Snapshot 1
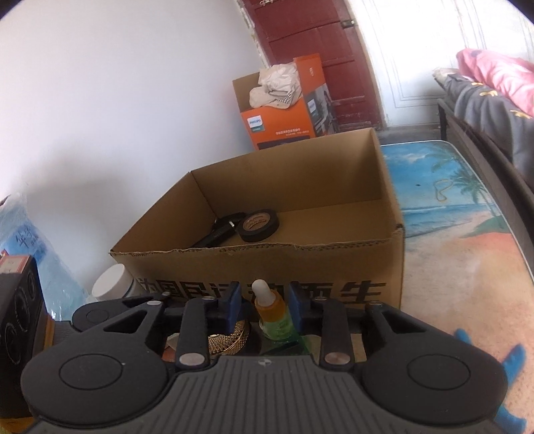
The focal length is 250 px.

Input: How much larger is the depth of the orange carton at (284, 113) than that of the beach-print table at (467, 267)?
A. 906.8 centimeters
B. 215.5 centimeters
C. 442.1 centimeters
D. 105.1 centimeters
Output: D
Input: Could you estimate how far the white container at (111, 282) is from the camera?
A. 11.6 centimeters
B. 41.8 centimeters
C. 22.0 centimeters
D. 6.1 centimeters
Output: C
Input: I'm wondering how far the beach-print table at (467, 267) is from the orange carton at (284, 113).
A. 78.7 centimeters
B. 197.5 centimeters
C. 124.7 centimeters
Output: C
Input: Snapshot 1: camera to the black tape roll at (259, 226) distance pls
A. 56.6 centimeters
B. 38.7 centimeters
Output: B
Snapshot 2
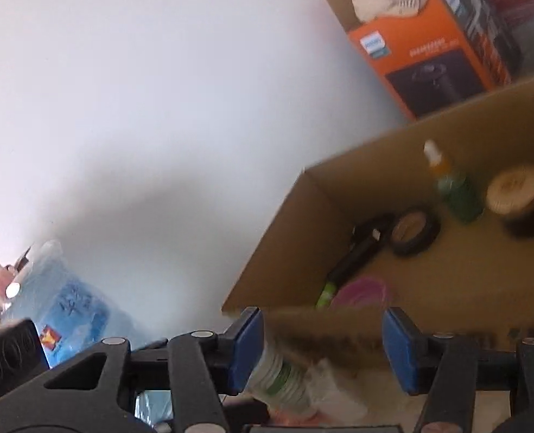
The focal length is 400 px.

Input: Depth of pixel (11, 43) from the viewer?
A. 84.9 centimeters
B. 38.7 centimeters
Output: A
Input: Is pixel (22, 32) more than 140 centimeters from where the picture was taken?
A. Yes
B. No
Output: B
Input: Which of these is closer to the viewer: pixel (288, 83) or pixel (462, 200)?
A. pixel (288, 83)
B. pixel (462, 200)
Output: B
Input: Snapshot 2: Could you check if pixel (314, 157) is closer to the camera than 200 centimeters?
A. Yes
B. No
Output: A
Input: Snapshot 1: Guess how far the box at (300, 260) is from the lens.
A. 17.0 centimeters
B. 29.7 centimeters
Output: A
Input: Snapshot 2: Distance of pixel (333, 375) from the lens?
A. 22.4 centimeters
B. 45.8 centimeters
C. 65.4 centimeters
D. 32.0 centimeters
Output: D
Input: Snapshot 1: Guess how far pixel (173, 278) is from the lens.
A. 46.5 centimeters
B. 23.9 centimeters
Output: B
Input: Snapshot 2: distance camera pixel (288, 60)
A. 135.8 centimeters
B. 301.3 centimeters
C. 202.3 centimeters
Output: A
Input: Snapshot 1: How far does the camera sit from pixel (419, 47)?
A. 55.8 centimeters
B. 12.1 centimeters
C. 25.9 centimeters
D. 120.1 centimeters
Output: D
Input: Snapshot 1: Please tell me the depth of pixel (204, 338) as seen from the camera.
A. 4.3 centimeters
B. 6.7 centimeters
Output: B
